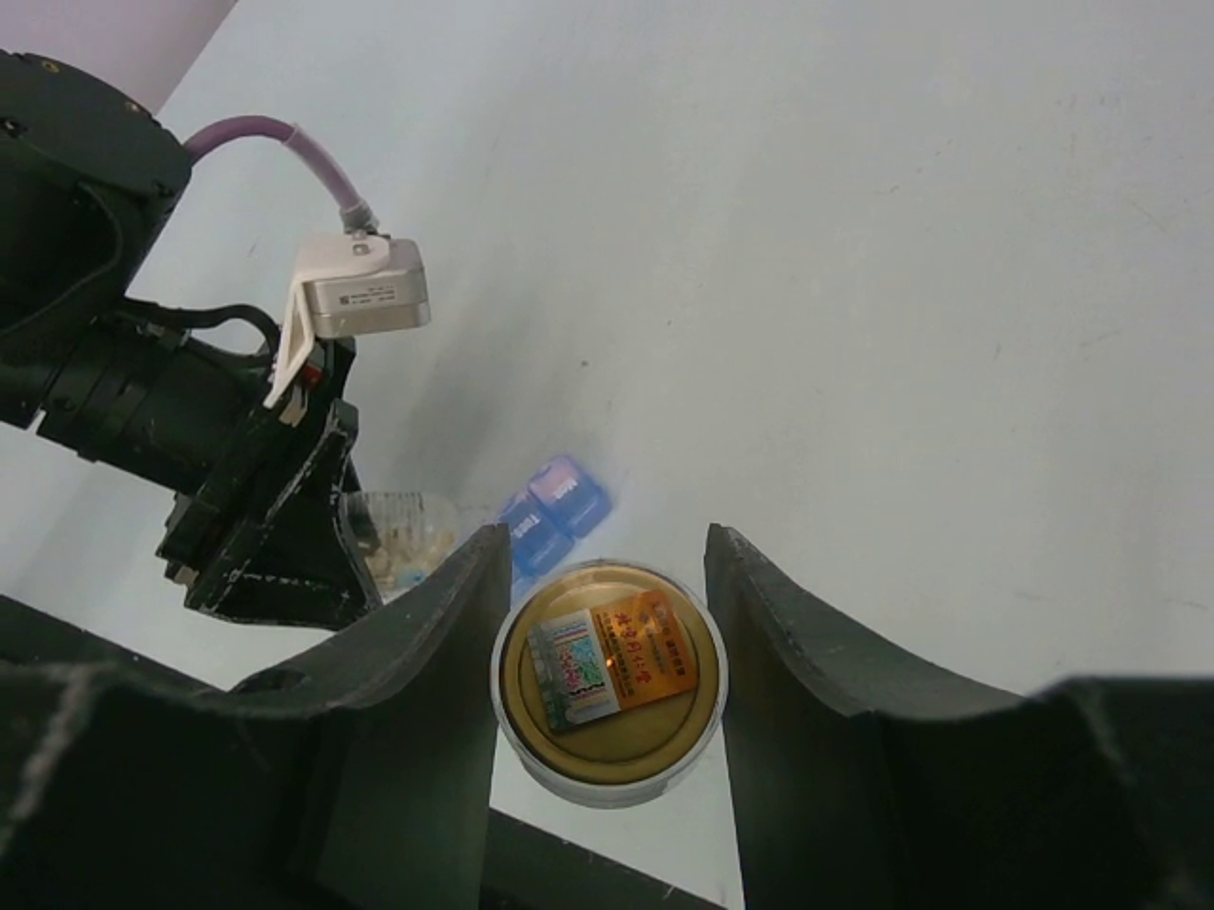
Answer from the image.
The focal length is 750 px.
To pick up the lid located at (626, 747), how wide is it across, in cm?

3.4 cm

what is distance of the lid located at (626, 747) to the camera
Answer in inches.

4.4 in

